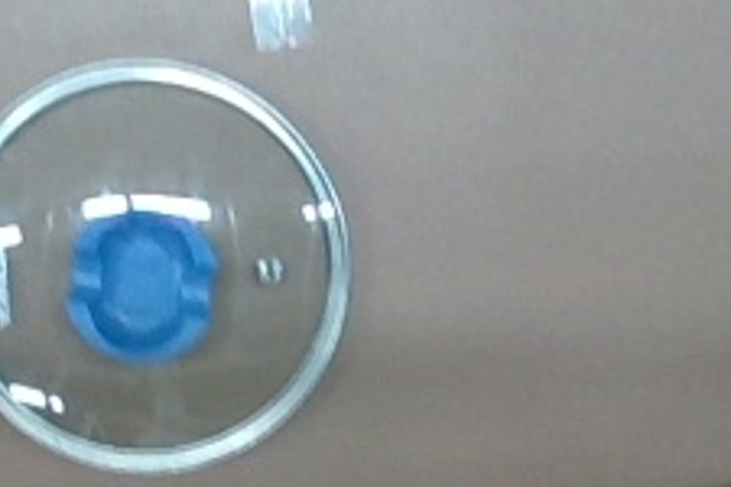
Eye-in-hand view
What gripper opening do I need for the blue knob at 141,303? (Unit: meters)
0.054 m
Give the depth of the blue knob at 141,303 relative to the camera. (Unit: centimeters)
49.3 cm
